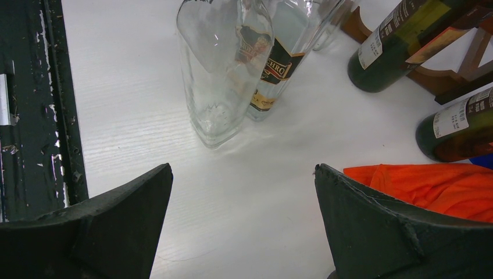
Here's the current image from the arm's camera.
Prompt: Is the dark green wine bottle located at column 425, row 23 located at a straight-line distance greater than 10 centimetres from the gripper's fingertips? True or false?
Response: True

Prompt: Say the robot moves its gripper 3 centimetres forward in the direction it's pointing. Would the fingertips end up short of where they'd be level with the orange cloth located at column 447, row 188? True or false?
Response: True

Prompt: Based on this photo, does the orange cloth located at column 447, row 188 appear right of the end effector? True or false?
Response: True

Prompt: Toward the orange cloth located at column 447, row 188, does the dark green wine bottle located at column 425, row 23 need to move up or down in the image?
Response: Down

